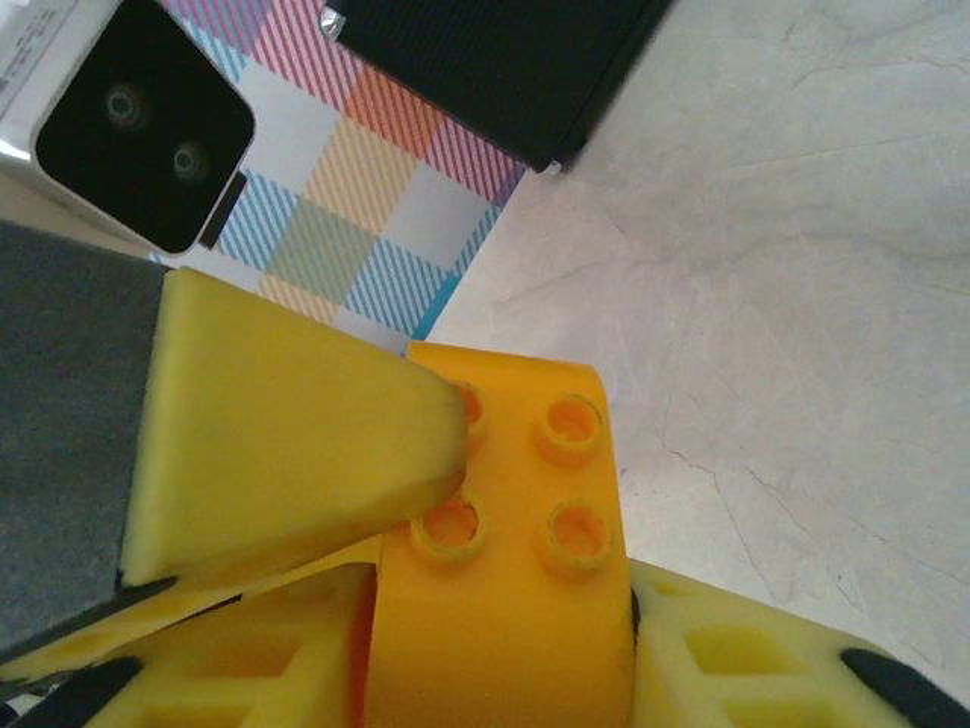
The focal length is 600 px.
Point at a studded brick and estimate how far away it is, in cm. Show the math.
Position in the image: (508, 514)
Edge pixels: (387, 535), (622, 535)
Size in the image = 622 - 387 = 235 px
Real size ≈ 3.0 cm
Distance = focal length · real size / size in the image = 600 · 3.0 / 235 = 7.7 cm
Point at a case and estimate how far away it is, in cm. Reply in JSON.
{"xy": [502, 61], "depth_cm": 42.2}
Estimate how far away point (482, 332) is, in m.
0.508
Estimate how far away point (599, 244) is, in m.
0.411
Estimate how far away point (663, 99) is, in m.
0.410
